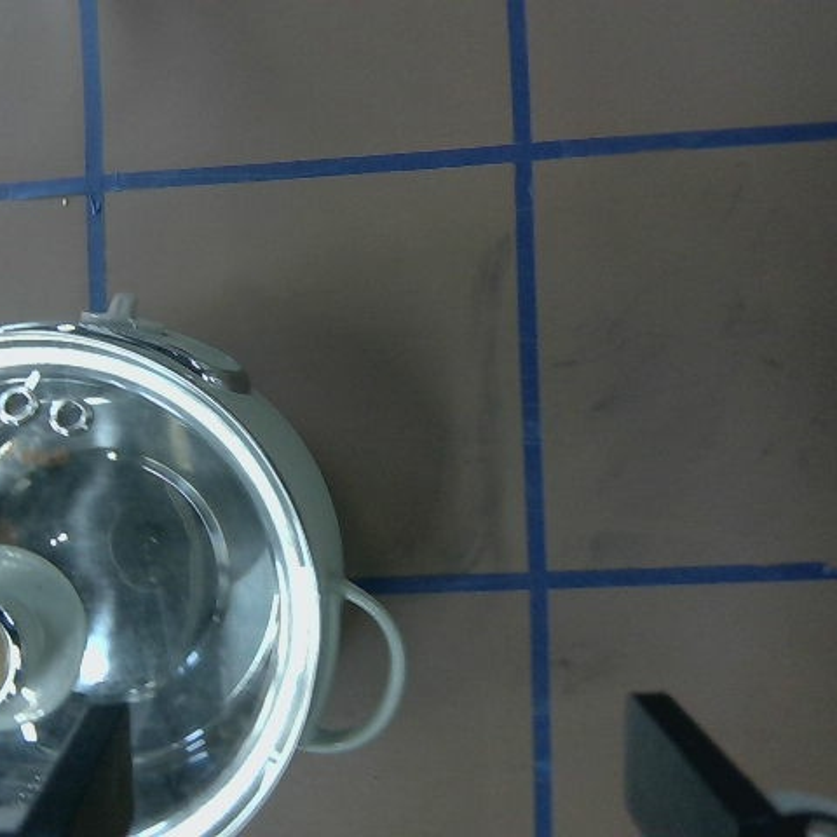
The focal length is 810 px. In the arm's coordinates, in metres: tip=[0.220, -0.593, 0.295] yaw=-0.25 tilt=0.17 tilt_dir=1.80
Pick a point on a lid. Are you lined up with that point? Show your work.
Lid: pixel (37, 588)
Spot straight below the gripper: (376, 552)
Error right in the picture ~ -0.122 m
Error up in the picture ~ 0.006 m (measured in the arm's xy plane; from this camera angle, the point appears below the landing spot)
Picture right, in the arm's axes = (cos(yaw), sin(yaw)) = (cos(-0.25), sin(-0.25)) = (0.969, -0.247)
Picture up, in the arm's axes = (-sin(yaw), cos(yaw)) = (0.247, 0.969)
Move = error right * picture right + error up * picture up = -0.122 * (0.969, -0.247) + 0.006 * (0.247, 0.969) = (-0.117, 0.036) m
Target = tip + move = (0.220, -0.593) + (-0.117, 0.036) = (0.103, -0.557) m
Distance to move = sqrt((-0.117)**2 + 0.036**2) = 0.122 m
Lined up (within 0.02 m)? 0.122 >= 0.02, so no
